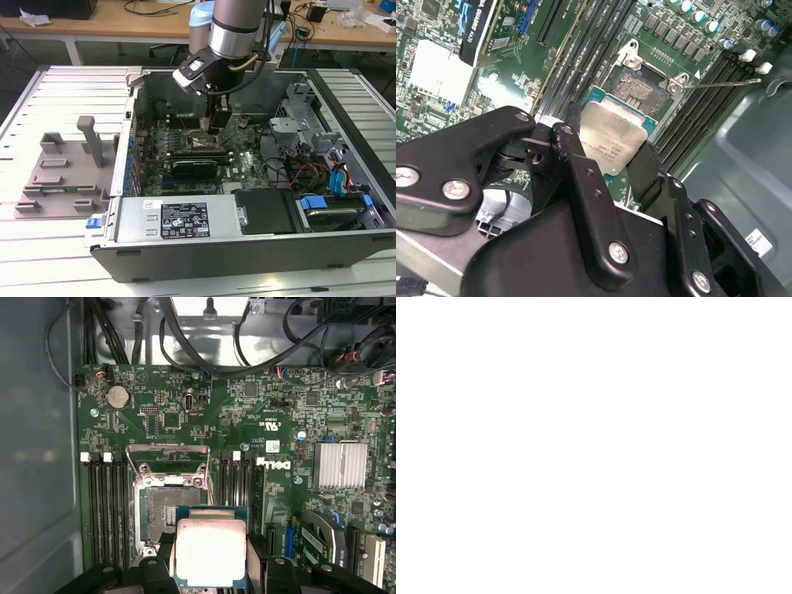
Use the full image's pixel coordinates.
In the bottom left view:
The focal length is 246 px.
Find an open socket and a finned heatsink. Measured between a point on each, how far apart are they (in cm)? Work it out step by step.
Open socket: at (166, 510), depth ≈ 23.7 cm
Finned heatsink: at (340, 464), depth ≈ 23.1 cm
Offset in the image plane ≈ 17.2 cm
Depth offset = 23.7 − 23.1 = 0.6 cm
Straight-line distance = √(offset in the image plane² + depth offset²) = √(17.2² + 0.6²) = 17.2 cm
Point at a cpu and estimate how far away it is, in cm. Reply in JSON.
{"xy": [210, 550], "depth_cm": 14.5}
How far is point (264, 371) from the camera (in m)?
0.23
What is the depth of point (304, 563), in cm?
21.2
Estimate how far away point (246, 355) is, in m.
0.24
